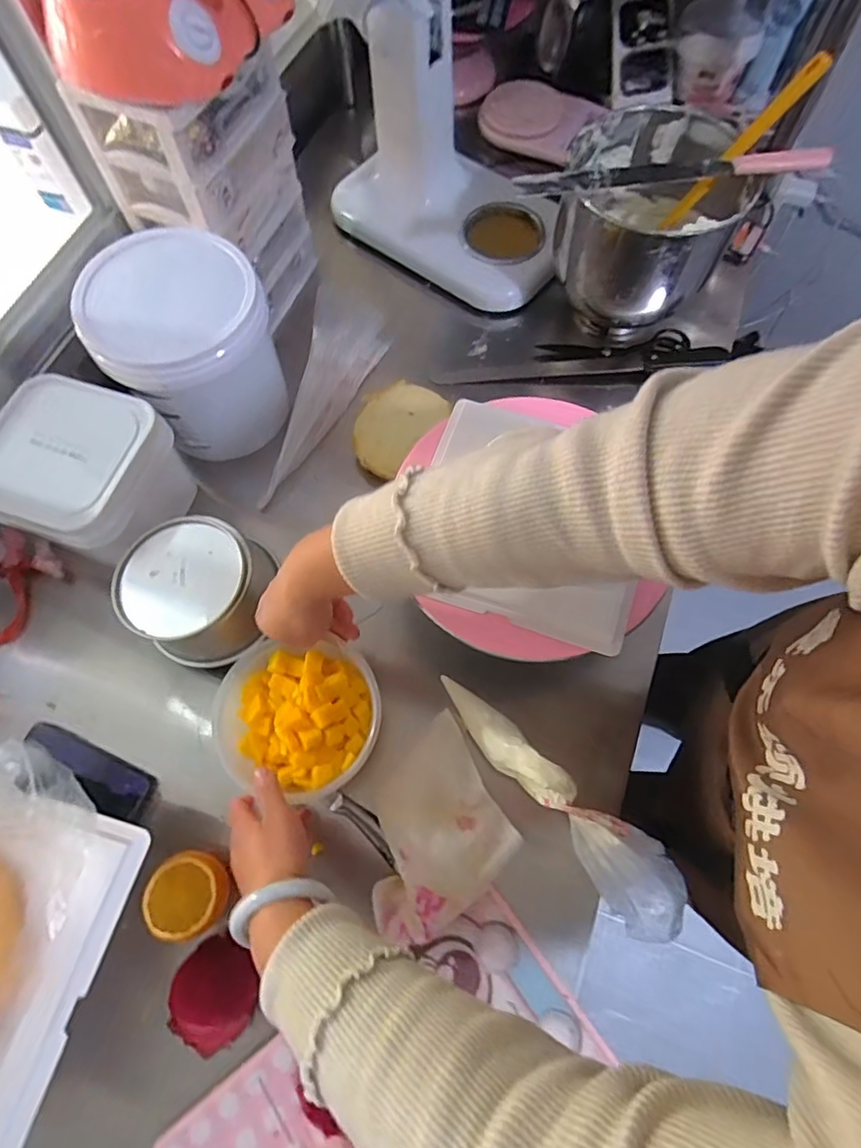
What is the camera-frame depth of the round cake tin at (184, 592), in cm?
59.8
